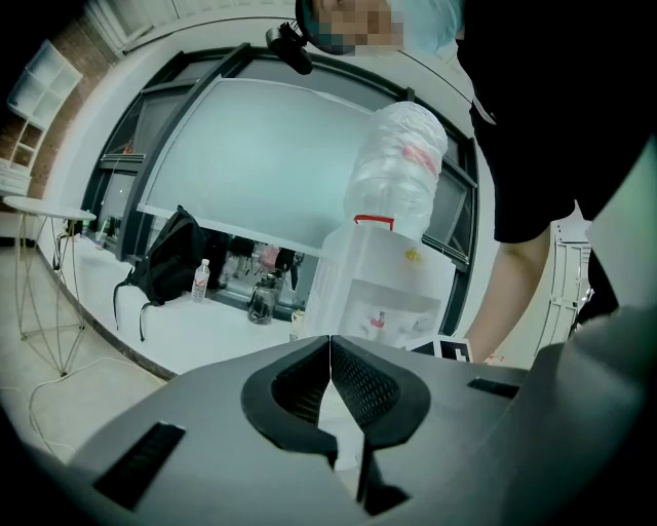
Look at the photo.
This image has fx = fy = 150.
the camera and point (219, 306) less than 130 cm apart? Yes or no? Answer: yes
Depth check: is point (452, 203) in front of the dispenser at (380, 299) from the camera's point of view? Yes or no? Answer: no
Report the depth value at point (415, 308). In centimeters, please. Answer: 34.7 cm
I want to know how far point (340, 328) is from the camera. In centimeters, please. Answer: 31.6 cm
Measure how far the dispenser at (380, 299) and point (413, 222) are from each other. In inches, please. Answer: 8.7 in
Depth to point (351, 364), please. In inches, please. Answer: 3.3 in
